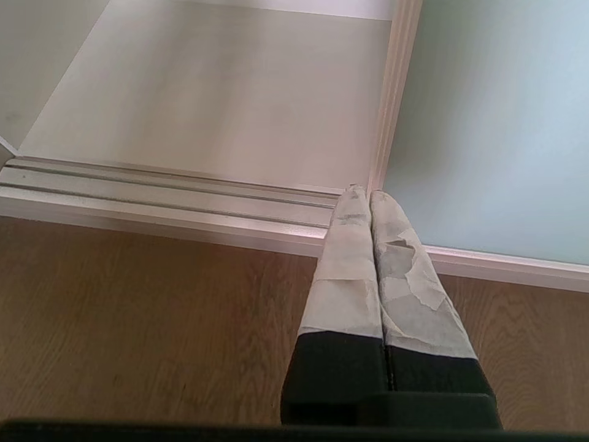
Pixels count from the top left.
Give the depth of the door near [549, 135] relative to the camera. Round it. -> 41 cm
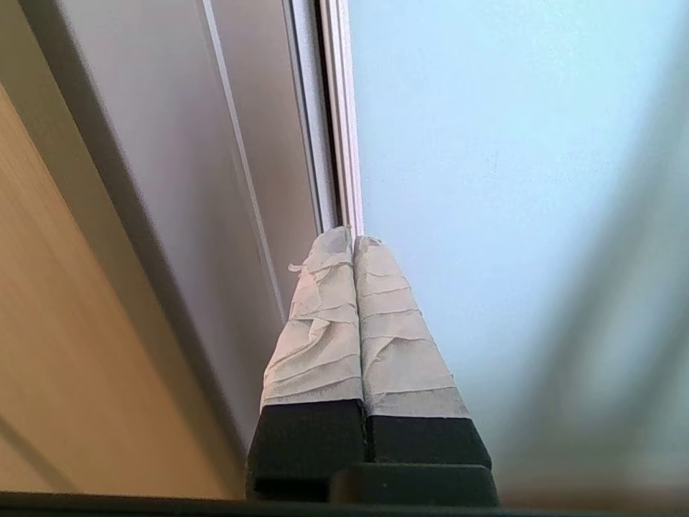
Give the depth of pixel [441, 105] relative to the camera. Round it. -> 39 cm
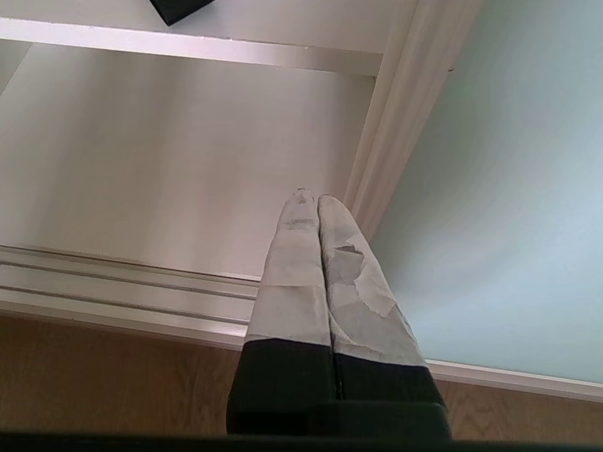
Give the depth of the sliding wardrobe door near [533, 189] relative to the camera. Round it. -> 24 cm
